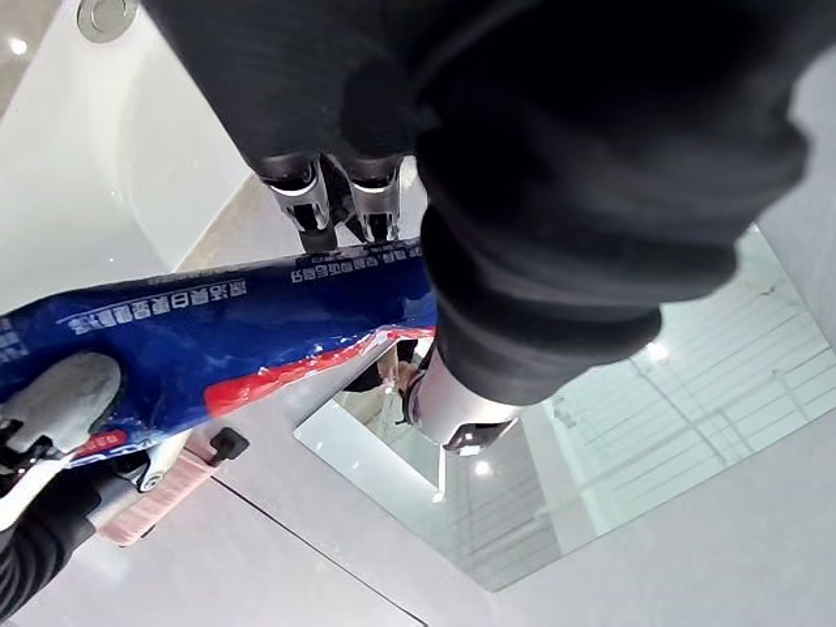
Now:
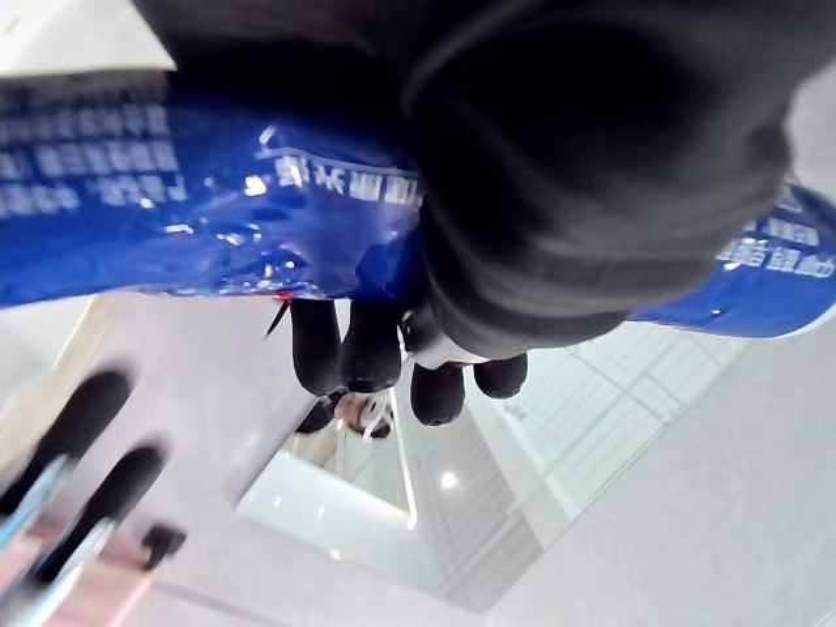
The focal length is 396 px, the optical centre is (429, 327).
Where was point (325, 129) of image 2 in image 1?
moved
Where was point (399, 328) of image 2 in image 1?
moved
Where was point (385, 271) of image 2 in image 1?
moved
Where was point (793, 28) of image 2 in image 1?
on the gripper
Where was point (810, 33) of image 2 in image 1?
on the gripper
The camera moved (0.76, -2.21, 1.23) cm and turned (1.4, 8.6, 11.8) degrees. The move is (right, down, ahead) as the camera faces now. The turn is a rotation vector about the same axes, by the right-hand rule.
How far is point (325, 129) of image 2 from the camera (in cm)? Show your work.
Same point in image 1: it moved, so can't triangulate
Depth by eye ≈ 7.2 cm
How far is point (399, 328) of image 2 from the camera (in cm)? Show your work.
Same point in image 1: it moved, so can't triangulate
Depth by eye ≈ 12.1 cm
